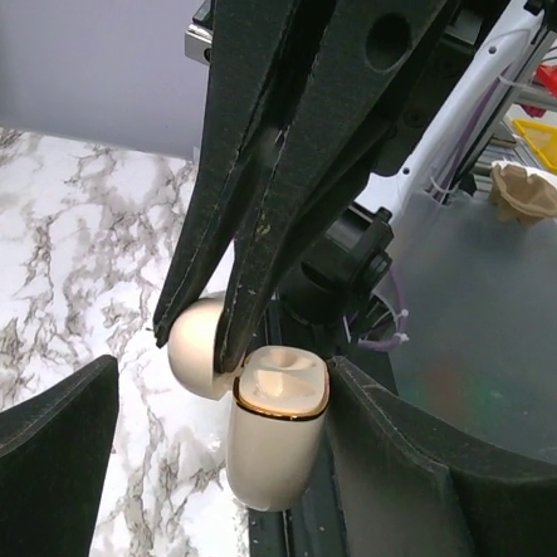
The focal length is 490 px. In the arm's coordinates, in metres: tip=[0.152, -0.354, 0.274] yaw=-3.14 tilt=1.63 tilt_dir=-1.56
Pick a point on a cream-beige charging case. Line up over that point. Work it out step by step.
Cream-beige charging case: at (279, 386)
Spot straight below the gripper: (221, 369)
Error right in the image ≈ 0.009 m
Error up in the image ≈ -0.024 m
Image right, in the arm's axes = (cos(yaw), sin(yaw)) = (cos(-3.14), sin(-3.14)) = (-1.000, -0.002)
Image up, in the arm's axes = (-sin(yaw), cos(yaw)) = (0.002, -1.000)
Move = error right · image right + error up · image up = 0.009 · (-1.000, -0.002) + (-0.024) · (0.002, -1.000) = (-0.009, 0.024) m
New position = tip + move = (0.152, -0.354) + (-0.009, 0.024) = (0.143, -0.330) m
Distance to move = √((-0.009)² + 0.024²) = 0.026 m
Lined up already (within 0.02 m)? 0.026 ≥ 0.02, so no
